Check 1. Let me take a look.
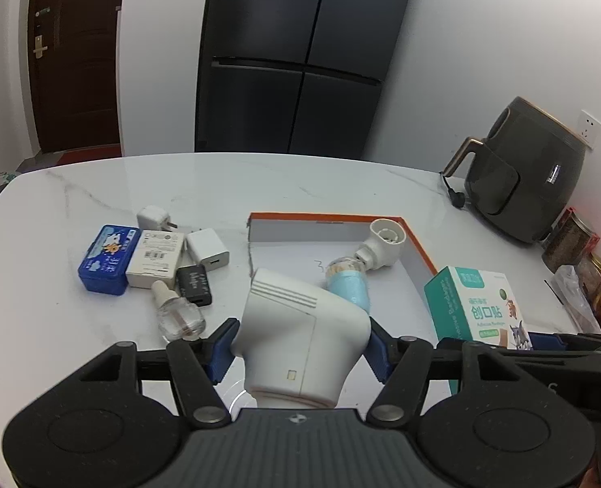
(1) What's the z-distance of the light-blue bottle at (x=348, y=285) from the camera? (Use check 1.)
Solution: 33.8 centimetres
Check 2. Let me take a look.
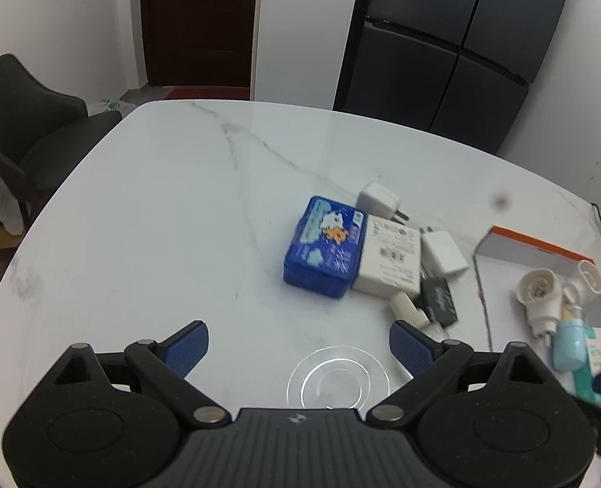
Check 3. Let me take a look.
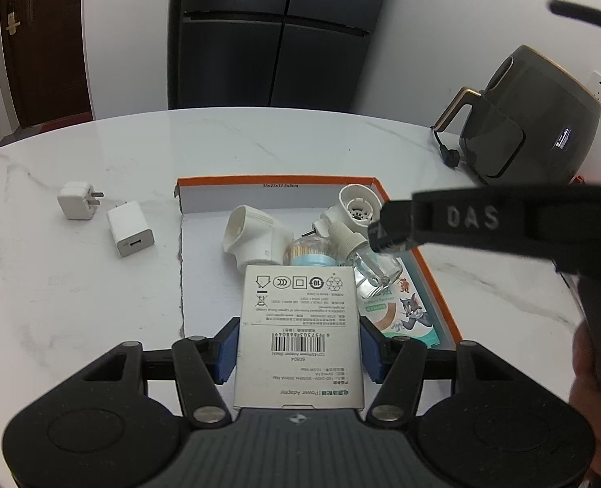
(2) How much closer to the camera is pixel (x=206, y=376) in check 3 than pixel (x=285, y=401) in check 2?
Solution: 13.1 centimetres
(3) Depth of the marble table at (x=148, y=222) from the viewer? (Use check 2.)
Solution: 29.5 centimetres
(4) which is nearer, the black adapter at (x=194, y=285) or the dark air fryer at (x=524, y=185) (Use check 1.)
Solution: The black adapter
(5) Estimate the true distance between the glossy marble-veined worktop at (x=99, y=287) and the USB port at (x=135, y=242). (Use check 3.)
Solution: 5.9 centimetres
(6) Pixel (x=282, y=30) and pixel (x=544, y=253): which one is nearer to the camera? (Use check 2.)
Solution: Pixel (x=544, y=253)
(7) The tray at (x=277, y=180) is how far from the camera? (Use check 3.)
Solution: 32.8 centimetres
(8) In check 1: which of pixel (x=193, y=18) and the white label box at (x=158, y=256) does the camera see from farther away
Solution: Pixel (x=193, y=18)
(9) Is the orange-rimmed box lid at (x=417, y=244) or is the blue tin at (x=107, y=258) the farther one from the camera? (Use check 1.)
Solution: The orange-rimmed box lid
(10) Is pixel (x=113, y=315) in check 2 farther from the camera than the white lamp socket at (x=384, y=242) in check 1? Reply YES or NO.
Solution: NO
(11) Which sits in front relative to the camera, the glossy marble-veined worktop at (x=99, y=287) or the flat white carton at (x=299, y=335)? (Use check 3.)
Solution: The flat white carton
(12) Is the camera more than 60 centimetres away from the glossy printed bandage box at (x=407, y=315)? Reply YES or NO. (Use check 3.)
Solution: NO
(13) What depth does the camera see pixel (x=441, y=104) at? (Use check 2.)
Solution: 113.2 centimetres
